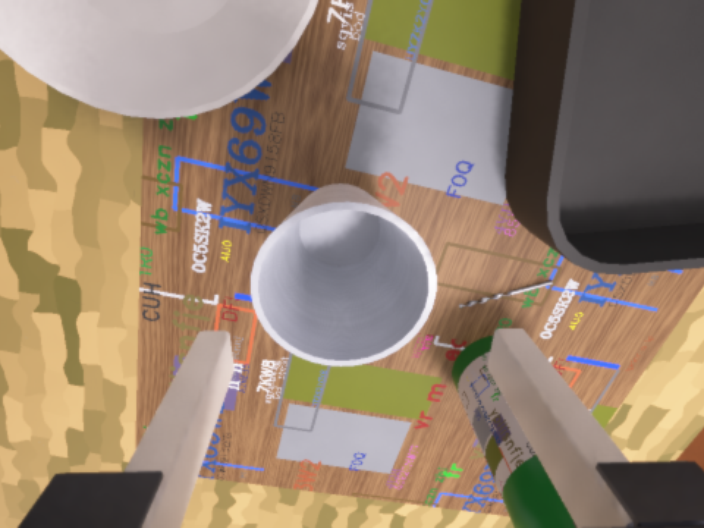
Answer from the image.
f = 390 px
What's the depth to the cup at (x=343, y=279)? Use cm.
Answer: The depth is 22.3 cm.
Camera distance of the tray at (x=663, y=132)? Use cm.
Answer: It's about 21.2 cm away.
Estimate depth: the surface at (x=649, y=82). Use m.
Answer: Close to 0.201 m.
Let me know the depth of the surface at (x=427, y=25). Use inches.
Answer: It's 7.4 in away.
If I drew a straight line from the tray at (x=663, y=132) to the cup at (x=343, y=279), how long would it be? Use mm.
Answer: roughly 190 mm
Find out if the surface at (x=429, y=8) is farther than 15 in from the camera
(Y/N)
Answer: N
